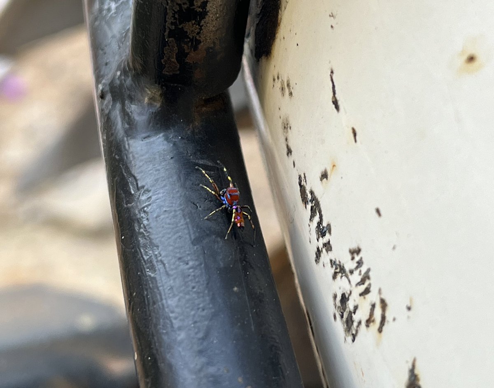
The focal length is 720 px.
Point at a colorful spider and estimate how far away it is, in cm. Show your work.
Position in the image: (229, 202)
Edge pixels: (197, 166), (255, 243)
Size in pixels = √((255 − 197)² + (243 − 166)²) = 96 px
Actual size ≈ 1.3 cm
Distance = focal length × actual size ÷ size in pixels = 720 × 1.3 ÷ 96 = 9.8 cm
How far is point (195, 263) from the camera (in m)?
0.091
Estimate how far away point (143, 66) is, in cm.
9.7
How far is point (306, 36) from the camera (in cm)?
9.2
